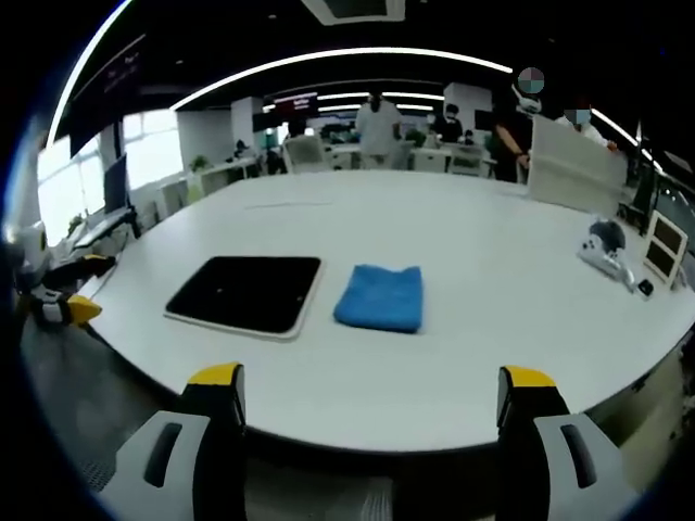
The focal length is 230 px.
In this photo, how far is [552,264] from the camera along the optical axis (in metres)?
0.33

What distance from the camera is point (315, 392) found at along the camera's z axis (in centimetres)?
17.6

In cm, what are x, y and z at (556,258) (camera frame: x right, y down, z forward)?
(40.6, -1.5, 34.6)

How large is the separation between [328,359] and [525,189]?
1.24m

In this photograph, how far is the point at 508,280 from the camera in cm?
29.9

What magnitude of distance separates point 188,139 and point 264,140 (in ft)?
9.78

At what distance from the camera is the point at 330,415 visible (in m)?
0.16

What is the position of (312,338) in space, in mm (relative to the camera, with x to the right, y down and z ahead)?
(-51, 76, 230)

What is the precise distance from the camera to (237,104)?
4864 millimetres

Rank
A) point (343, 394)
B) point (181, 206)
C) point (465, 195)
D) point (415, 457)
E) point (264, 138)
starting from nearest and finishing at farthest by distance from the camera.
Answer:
point (415, 457), point (343, 394), point (465, 195), point (264, 138), point (181, 206)

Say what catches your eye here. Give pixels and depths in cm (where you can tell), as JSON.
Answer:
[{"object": "mirror", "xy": [248, 293]}, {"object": "white table", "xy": [489, 326], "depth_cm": 22.9}, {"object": "cleaning cloth", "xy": [379, 297], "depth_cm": 26.6}]

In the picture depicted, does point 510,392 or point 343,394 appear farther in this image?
point 343,394

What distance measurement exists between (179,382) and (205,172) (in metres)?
4.28

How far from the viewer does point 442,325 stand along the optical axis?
0.779ft

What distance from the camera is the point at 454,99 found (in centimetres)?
441.9

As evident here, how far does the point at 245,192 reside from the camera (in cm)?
87.3

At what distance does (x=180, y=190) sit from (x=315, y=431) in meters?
5.33

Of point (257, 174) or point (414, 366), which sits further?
point (257, 174)
